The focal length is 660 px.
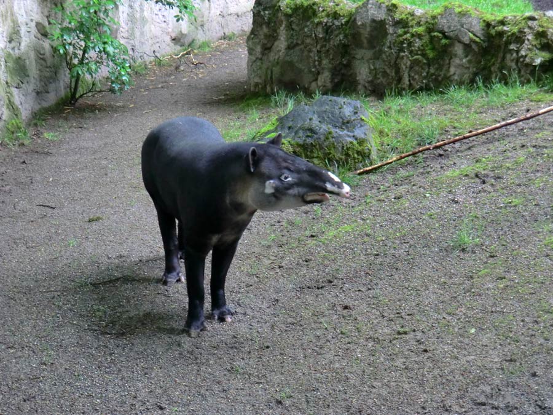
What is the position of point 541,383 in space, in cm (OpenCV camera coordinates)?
(141, 93, 348)

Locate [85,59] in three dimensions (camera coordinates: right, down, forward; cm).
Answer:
(-294, -227, 1006)

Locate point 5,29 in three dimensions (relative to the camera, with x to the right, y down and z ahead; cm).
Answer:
(-371, -244, 898)

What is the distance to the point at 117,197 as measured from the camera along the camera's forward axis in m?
7.19

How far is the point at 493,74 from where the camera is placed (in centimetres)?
829

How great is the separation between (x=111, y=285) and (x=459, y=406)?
2962mm

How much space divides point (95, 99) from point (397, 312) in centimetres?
815

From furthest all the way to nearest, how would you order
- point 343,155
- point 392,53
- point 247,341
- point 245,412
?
point 392,53 → point 343,155 → point 247,341 → point 245,412

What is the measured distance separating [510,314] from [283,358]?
4.77 feet

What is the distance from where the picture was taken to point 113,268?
560cm

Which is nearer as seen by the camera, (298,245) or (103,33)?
(298,245)

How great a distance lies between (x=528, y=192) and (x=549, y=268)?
1205mm

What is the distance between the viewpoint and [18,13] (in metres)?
9.27

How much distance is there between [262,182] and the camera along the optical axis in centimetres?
395

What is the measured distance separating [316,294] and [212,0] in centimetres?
1122

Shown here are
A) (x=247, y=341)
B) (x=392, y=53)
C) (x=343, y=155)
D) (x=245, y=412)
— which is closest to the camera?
(x=245, y=412)

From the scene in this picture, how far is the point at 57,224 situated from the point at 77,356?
2.59 metres

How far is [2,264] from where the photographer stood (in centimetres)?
577

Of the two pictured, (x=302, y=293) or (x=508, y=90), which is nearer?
(x=302, y=293)

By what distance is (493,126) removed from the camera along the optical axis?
6.63 m

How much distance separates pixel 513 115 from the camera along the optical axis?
7074mm

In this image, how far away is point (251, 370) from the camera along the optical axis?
4094mm

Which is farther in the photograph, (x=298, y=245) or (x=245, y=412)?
(x=298, y=245)
